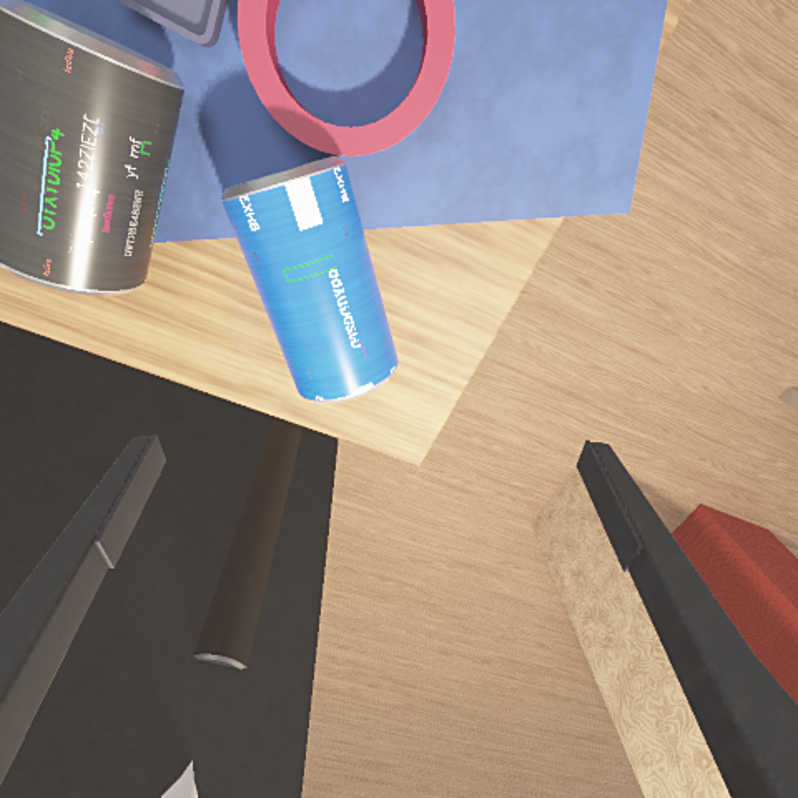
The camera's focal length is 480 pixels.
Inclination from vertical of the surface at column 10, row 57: 67°
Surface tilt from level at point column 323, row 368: 11°
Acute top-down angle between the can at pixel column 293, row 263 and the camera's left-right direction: 76°
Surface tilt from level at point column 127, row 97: 45°
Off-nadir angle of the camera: 29°
